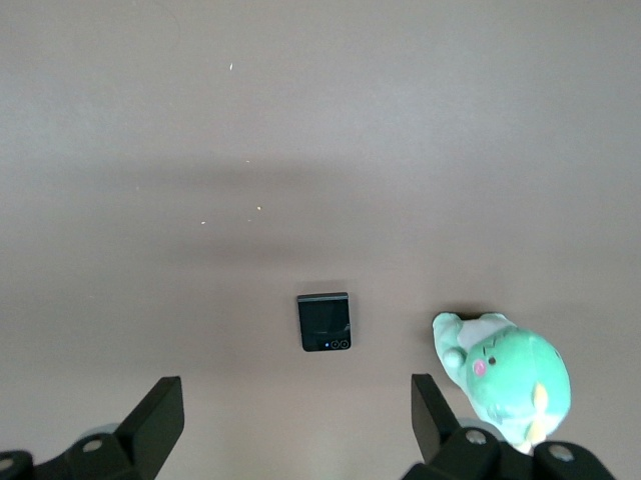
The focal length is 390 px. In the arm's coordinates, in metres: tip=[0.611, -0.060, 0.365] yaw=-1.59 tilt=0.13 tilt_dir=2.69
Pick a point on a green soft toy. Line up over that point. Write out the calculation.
Green soft toy: pixel (511, 374)
Spot straight below the gripper: (326, 222)
Error right in the image ≈ 0.190 m
Error up in the image ≈ -0.125 m
Image right, in the arm's axes = (cos(yaw), sin(yaw)) = (cos(-1.59), sin(-1.59)) = (-0.019, -1.000)
Image up, in the arm's axes = (-sin(yaw), cos(yaw)) = (1.000, -0.019)
Move = error right × image right + error up × image up = 0.190 × (-0.019, -1.000) + (-0.125) × (1.000, -0.019) = (-0.129, -0.188) m
Goal = tip + move = (0.611, -0.060) + (-0.129, -0.188) = (0.482, -0.248) m
Distance to move = √((-0.129)² + (-0.188)²) = 0.228 m
Lined up before the move (within 0.02 m)? 0.228 ≥ 0.02, so no
